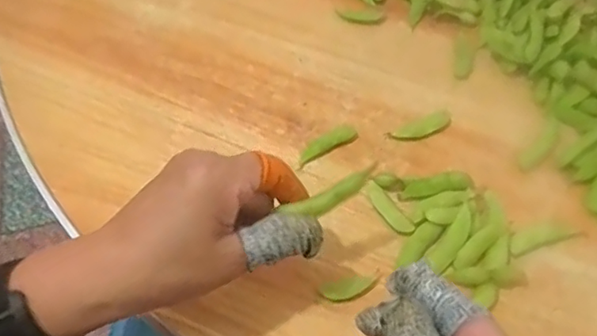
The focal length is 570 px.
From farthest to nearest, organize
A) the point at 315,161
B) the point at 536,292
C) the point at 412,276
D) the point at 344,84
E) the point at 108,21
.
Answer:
the point at 108,21 > the point at 344,84 > the point at 315,161 > the point at 536,292 > the point at 412,276

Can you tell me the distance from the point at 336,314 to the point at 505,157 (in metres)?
0.165

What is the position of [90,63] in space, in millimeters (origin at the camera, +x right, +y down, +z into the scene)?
(-164, -83, 457)

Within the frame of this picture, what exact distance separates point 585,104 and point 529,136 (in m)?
0.053

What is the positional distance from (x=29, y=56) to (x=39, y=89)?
4.3 cm

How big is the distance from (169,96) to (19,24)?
15.9 cm

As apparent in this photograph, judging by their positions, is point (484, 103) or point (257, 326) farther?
point (484, 103)

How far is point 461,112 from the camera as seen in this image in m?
0.411

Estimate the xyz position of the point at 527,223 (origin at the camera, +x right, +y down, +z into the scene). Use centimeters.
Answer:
(14.7, 3.5, 35.6)

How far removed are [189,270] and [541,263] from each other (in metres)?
0.215

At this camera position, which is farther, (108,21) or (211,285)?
(108,21)

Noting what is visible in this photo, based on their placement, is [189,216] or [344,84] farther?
[344,84]

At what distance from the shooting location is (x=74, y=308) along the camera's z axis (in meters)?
0.257

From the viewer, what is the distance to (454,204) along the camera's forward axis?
361 mm

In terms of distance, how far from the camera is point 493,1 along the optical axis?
1.530ft

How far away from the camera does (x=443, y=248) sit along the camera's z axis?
346 millimetres

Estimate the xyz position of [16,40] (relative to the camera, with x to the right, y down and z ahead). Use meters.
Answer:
(-0.231, -0.104, 0.477)

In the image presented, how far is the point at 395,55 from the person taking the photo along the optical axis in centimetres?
44.8

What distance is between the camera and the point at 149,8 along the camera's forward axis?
0.490 meters

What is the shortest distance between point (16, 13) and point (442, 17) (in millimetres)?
359

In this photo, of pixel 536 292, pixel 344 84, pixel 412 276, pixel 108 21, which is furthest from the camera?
pixel 108 21

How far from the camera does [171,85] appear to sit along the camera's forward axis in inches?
17.38

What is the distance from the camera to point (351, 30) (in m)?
0.466
